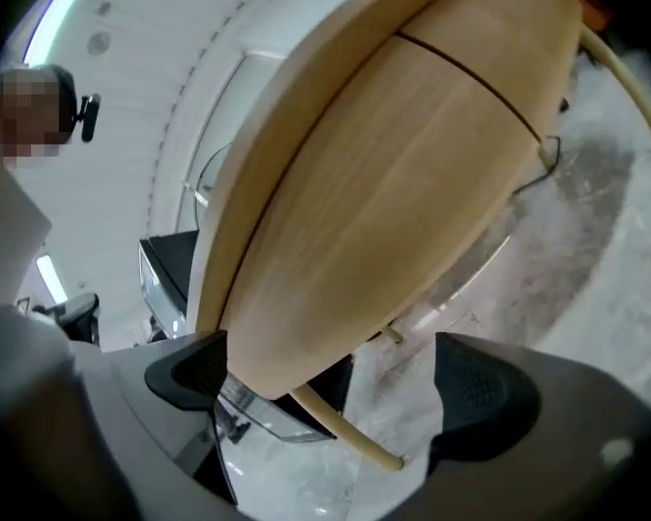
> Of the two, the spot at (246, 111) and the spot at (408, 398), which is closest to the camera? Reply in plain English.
The spot at (408, 398) is closer.
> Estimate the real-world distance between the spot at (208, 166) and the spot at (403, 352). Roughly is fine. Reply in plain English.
Roughly 1.45 m.
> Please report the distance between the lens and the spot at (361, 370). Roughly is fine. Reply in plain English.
Looks like 0.69 m.
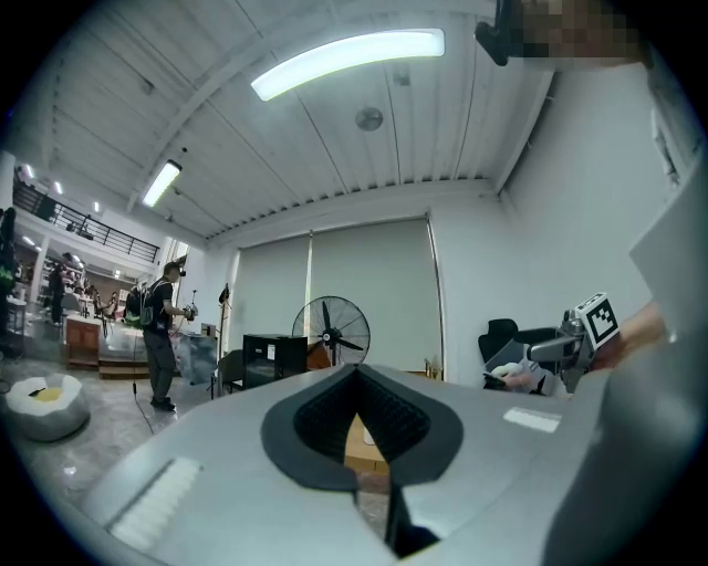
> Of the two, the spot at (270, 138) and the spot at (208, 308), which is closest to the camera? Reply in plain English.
The spot at (270, 138) is closer.
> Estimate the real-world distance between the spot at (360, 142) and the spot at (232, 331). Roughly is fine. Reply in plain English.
Roughly 3.41 m.
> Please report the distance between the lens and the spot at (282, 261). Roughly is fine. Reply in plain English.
Looks like 2.57 m.
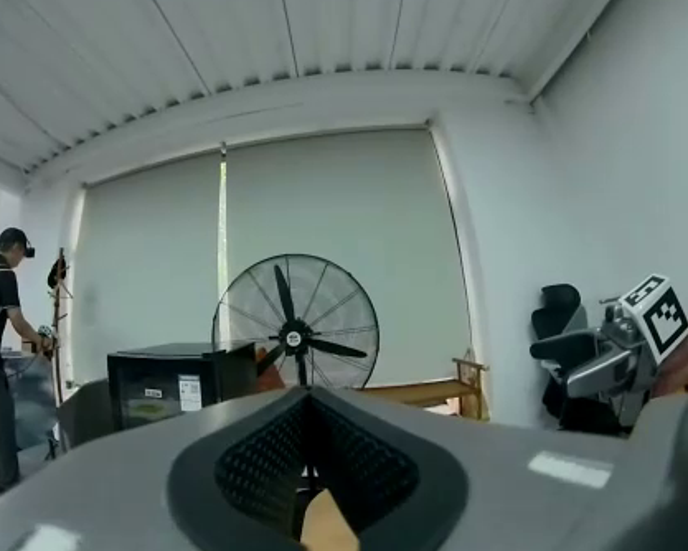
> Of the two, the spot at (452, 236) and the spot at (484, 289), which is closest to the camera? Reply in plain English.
The spot at (484, 289) is closer.
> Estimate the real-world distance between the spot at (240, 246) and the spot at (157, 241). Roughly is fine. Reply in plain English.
Roughly 0.75 m.
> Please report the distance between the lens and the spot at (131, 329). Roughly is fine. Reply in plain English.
Looks like 1.55 m.
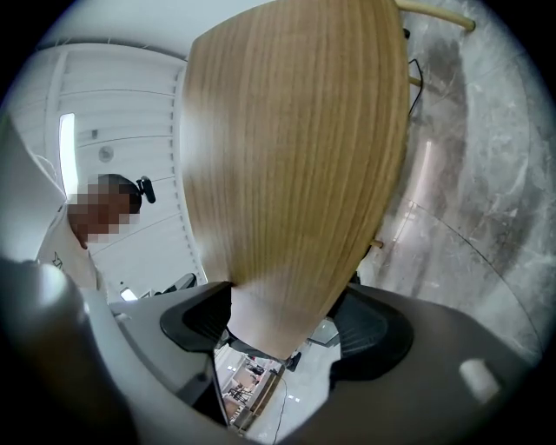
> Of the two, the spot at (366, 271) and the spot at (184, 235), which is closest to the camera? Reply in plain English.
The spot at (366, 271) is closer.
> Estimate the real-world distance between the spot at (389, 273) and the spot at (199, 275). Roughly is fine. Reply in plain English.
Roughly 3.92 m.
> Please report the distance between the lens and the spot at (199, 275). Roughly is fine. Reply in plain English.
Looks like 3.04 m.
